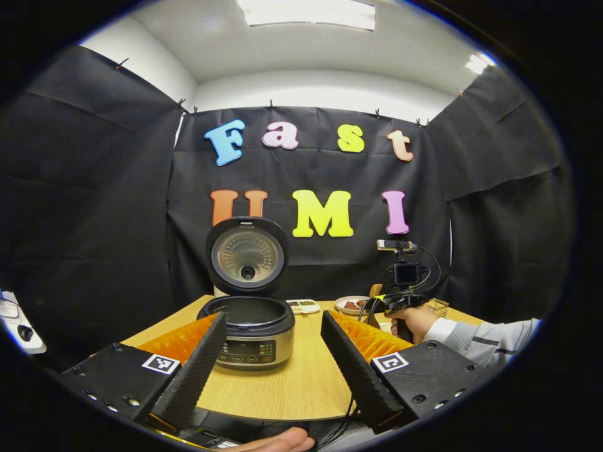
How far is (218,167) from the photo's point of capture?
117.5 cm

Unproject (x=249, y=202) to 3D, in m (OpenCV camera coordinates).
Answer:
(-0.315, -0.162, 1.174)

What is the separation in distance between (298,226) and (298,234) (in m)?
0.055

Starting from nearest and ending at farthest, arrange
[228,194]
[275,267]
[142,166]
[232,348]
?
[232,348] < [275,267] < [142,166] < [228,194]

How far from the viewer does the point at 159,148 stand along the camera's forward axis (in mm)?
929

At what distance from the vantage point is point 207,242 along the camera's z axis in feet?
1.642

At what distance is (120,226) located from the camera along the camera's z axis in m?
0.686

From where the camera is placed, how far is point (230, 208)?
3.759 feet

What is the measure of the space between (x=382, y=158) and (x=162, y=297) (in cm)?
178.9

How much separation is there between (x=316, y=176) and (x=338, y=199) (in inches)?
8.68

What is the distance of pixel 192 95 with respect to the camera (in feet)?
5.629

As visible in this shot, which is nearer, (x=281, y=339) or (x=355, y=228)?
(x=281, y=339)

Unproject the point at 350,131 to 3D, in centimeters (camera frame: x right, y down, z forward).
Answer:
(38.3, -79.9, 132.6)

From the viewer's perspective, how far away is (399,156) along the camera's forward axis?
1322 millimetres

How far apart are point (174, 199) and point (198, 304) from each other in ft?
2.410

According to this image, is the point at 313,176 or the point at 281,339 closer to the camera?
the point at 281,339

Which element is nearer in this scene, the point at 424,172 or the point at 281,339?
the point at 281,339

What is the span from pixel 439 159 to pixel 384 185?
0.668 meters

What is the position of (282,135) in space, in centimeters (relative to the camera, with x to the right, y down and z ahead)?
(-11.7, -70.8, 125.7)

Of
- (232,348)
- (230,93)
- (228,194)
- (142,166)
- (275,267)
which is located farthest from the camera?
(230,93)

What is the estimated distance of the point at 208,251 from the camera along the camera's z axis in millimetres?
503

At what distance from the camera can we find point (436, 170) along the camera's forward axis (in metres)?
1.304

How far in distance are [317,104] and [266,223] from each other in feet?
4.668
